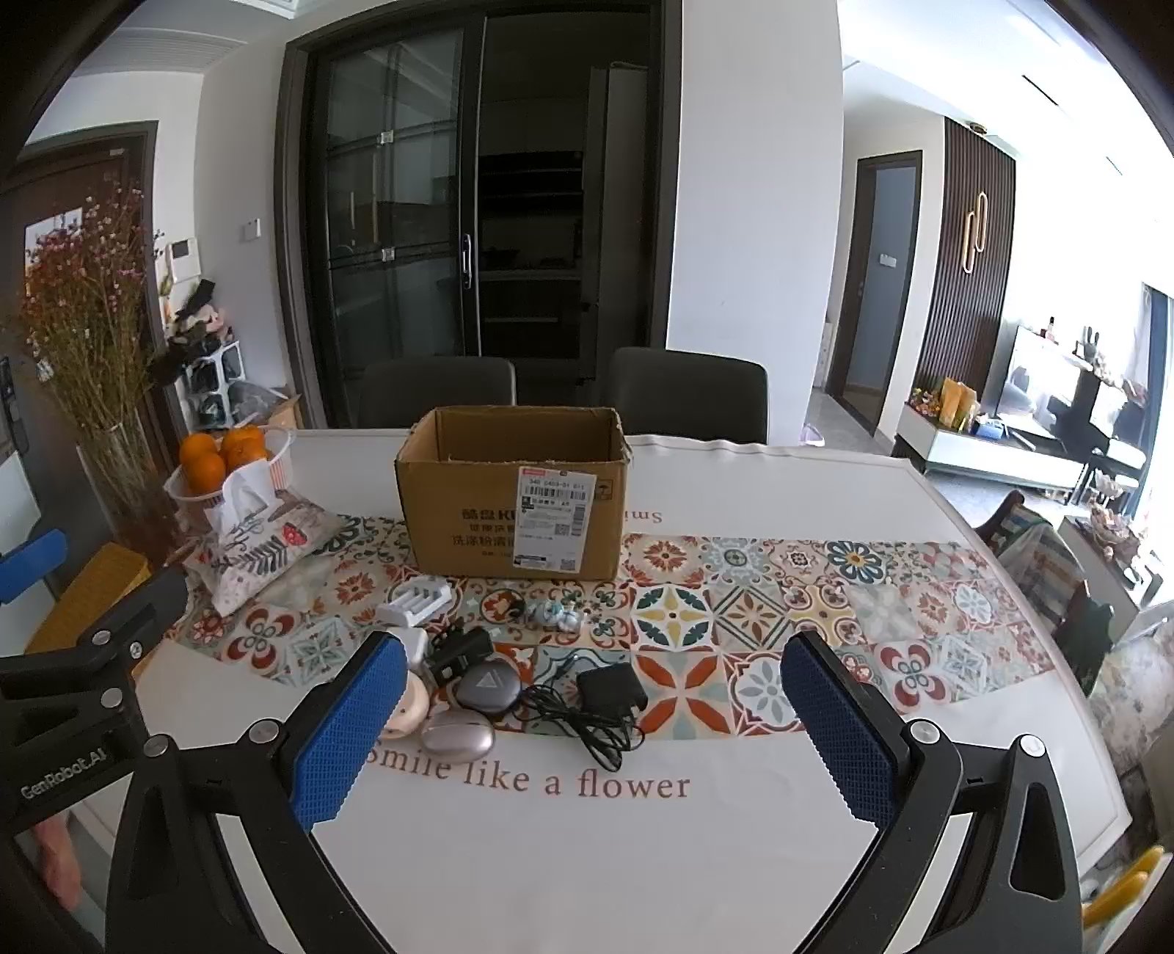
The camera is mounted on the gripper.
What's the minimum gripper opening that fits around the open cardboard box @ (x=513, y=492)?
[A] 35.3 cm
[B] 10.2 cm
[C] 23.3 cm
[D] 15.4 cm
C

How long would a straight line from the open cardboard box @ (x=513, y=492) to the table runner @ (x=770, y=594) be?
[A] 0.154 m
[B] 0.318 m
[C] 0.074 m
B

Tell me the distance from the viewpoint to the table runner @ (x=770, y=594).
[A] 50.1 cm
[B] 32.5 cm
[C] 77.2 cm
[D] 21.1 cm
A

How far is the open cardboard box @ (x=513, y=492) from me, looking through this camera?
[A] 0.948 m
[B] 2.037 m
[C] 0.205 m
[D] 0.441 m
D

